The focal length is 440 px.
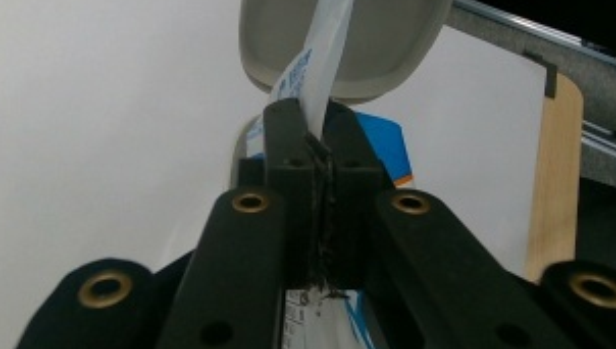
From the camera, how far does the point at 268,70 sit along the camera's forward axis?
0.609ft

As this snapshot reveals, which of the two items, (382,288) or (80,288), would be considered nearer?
(80,288)

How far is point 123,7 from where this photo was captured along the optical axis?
0.34 metres

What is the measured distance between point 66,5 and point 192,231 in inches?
8.50

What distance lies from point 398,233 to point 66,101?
0.28m

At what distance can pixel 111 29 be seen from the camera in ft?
1.06

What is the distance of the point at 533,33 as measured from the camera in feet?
4.58

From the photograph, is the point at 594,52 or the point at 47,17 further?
the point at 594,52

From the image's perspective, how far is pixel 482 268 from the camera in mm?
65

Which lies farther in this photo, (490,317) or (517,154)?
(517,154)

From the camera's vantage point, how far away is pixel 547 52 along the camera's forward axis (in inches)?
56.61

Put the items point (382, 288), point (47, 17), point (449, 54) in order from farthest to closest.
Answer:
point (449, 54) > point (47, 17) > point (382, 288)

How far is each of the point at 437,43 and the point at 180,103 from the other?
0.749 ft

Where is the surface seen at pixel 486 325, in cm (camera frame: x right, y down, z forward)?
(2.1, 1.8, 5.6)

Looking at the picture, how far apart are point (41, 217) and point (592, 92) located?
61.06 inches

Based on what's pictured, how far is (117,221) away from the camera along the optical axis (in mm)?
256

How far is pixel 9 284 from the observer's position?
0.23 metres

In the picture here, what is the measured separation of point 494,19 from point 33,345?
1.56 m

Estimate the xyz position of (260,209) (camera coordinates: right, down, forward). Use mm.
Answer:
(-9, 6, 77)

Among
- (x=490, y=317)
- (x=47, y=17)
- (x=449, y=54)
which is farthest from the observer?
(x=449, y=54)

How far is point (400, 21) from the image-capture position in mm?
169

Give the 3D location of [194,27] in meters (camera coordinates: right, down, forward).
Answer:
(-0.091, -0.118, 0.341)

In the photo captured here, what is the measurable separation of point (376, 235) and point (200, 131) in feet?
0.78
